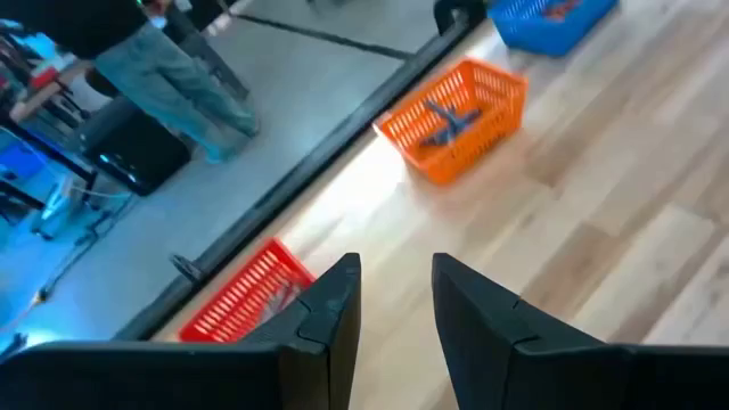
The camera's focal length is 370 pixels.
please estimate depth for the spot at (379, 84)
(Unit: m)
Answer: 2.29 m
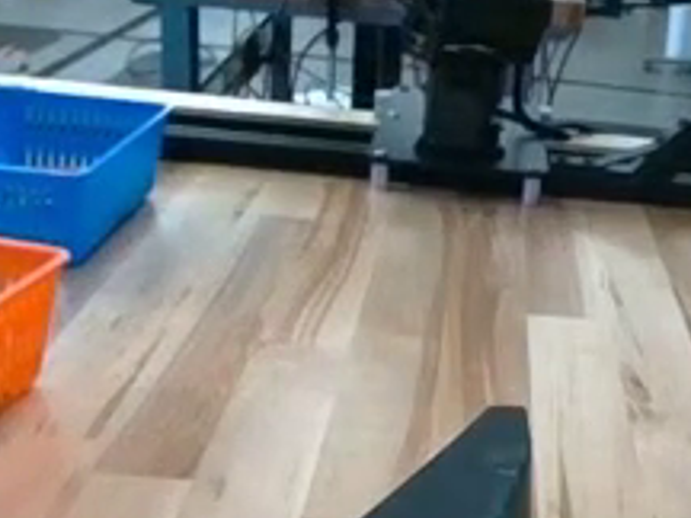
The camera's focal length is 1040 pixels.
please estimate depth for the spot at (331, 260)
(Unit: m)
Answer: 0.62 m
